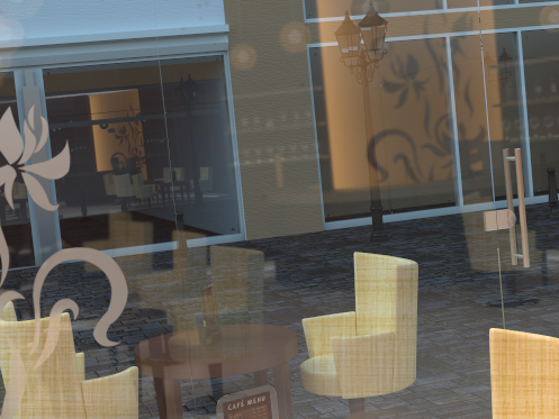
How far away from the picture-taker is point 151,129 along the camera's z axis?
455 centimetres

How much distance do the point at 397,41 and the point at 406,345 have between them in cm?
150

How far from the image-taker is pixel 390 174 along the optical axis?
4920 millimetres

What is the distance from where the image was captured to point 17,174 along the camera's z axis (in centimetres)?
437

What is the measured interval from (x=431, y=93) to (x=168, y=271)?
61.8 inches

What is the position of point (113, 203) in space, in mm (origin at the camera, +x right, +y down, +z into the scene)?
(-759, -26, 4507)

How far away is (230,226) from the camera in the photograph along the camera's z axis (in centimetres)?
468

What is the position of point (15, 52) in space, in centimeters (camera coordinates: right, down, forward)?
(-117, -70, 434)

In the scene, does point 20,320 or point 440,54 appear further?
point 440,54

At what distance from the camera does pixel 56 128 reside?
14.5 ft

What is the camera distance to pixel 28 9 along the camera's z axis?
4357 mm

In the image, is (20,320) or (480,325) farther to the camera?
(480,325)

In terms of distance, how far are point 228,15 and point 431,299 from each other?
172 cm

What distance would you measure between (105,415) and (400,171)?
6.04 ft

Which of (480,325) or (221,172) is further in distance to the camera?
(480,325)

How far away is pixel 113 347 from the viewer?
4537mm

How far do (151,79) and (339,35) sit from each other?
94 centimetres

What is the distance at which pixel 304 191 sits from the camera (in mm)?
4787

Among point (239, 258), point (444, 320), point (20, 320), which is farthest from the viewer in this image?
point (444, 320)

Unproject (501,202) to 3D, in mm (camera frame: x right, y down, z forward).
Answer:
(1115, -34, 5114)

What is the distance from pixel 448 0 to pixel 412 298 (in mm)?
1480

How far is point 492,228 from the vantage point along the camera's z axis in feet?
16.7

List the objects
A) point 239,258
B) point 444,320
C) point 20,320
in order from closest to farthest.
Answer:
point 20,320, point 239,258, point 444,320
